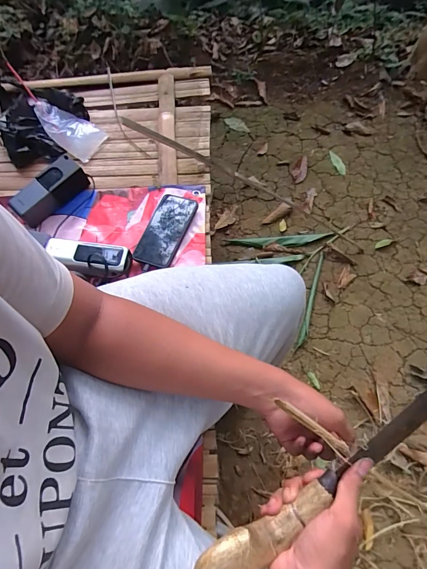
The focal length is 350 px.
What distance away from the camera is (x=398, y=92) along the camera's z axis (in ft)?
4.857

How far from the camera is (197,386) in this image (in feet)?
1.361

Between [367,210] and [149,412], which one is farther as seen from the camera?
[367,210]

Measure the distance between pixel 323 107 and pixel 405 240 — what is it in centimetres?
65.8

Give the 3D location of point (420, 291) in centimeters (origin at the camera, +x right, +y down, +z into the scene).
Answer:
(64.3, 2.5, 114.3)

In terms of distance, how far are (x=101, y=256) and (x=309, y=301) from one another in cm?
71.5

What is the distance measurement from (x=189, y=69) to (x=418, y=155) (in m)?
0.941

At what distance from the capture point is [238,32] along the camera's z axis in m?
1.682

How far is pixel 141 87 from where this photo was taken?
0.870 m

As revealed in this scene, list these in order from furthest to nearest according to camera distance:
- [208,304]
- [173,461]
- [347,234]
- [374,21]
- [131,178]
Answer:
[374,21]
[347,234]
[131,178]
[208,304]
[173,461]

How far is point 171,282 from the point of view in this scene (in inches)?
19.58

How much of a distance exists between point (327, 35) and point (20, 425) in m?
1.882

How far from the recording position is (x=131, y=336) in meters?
0.392

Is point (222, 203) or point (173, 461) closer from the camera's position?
point (173, 461)

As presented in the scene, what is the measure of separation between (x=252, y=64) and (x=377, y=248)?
0.973m

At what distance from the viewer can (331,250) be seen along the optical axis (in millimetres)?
1186

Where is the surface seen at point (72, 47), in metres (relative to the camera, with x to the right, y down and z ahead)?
(-0.678, -1.136, 1.666)

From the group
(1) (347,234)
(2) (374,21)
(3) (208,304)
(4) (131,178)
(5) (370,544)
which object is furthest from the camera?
(2) (374,21)

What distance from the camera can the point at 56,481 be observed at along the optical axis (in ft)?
1.053

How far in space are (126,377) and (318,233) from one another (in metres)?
0.968

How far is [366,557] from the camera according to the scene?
0.834 meters

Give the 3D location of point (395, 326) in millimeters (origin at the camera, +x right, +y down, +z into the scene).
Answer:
(549, 128, 1104)

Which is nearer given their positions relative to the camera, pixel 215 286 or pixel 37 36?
pixel 215 286
